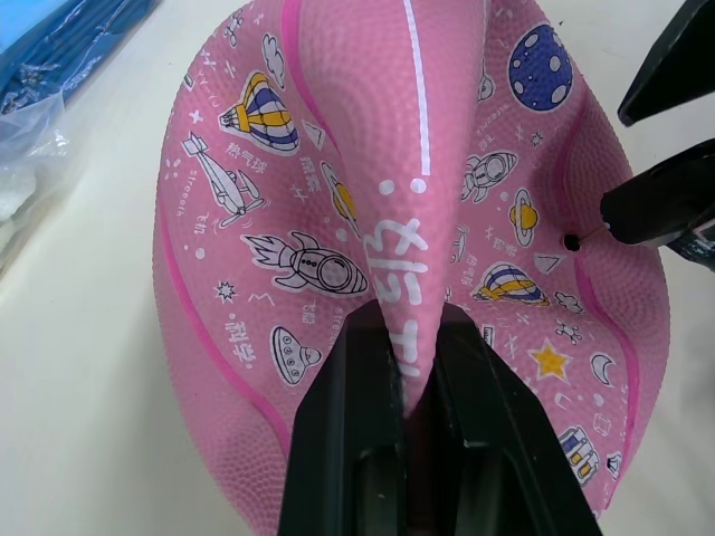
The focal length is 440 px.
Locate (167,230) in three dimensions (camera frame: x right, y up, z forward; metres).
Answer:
(-0.053, 0.010, 0.121)

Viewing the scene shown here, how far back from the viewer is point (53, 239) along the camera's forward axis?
0.985 ft

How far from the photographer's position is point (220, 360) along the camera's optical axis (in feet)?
0.366

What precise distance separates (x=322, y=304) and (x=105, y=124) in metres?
0.301

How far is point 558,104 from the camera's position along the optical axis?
0.409 ft

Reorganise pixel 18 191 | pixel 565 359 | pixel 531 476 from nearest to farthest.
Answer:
pixel 531 476 < pixel 565 359 < pixel 18 191

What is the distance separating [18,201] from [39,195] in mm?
16

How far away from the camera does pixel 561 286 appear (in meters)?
0.127

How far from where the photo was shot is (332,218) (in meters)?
0.118

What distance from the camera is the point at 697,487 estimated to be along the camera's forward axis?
0.541ft

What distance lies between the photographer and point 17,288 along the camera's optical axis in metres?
0.294

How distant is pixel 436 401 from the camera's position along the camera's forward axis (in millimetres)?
64

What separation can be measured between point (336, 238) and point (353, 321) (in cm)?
4.8

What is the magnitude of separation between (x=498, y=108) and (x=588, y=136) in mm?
30

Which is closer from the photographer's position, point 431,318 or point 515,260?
point 431,318

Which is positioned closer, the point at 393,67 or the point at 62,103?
the point at 393,67

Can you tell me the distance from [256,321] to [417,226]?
6.5 cm

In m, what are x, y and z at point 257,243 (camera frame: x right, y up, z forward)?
(-0.027, 0.006, 0.119)

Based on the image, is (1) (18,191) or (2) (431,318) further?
(1) (18,191)

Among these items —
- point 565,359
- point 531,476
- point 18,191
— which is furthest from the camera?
point 18,191

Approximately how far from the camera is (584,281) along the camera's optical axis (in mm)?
128

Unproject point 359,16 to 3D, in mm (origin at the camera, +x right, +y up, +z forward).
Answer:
(0, 38, 66)

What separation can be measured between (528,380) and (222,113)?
104mm
